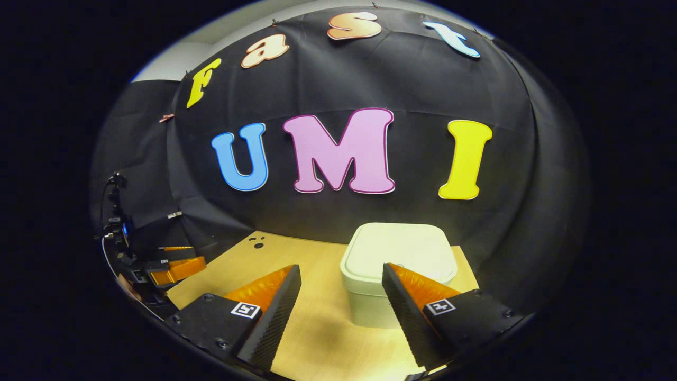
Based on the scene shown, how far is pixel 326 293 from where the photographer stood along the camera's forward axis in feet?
1.490

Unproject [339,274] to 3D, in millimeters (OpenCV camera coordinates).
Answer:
(3, 313, 546)

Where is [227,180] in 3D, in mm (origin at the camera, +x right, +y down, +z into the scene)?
(-504, -81, 645)

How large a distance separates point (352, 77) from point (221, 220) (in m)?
0.997

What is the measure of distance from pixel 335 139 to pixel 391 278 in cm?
46.3

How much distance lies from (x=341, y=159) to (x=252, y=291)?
1.571 feet

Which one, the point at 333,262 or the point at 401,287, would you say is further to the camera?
the point at 333,262

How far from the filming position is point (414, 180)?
19.45 inches

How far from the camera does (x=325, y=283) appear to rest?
502mm

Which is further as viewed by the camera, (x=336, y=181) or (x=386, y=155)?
(x=336, y=181)

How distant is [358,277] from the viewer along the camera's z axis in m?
0.230

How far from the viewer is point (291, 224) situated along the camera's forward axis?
0.724m

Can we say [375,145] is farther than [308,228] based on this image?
No

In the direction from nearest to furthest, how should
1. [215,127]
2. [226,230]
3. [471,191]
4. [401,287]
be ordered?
[401,287], [471,191], [215,127], [226,230]

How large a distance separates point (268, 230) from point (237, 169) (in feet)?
1.244

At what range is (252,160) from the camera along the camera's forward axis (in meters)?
0.584

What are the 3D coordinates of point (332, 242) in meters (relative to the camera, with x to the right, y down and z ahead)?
(-0.027, 0.235, 0.739)

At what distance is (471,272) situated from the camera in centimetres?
42.3

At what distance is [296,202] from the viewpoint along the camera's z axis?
64.6 cm

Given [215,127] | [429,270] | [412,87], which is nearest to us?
[429,270]

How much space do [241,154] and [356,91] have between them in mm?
505

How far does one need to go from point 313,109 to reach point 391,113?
23.4 centimetres

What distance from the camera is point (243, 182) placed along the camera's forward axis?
63.7cm
